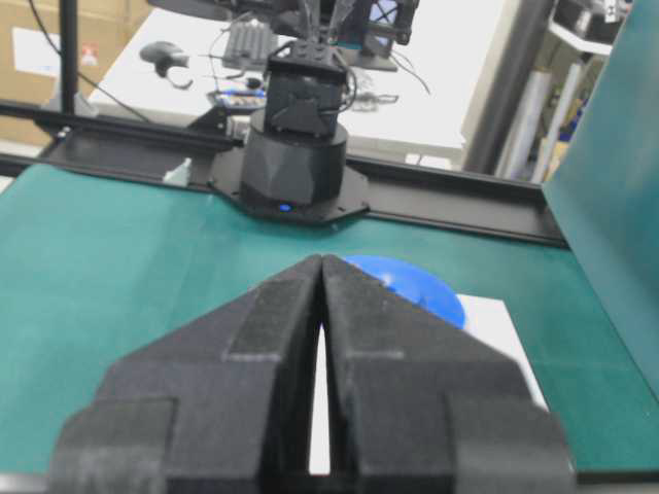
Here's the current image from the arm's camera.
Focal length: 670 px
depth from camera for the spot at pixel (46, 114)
About 0.870 m.
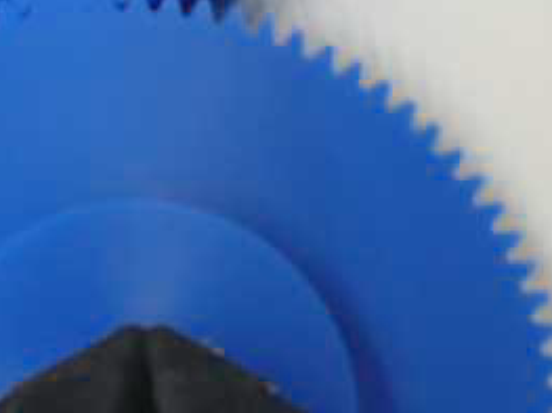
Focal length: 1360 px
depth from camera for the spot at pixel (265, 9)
About 0.219 m.
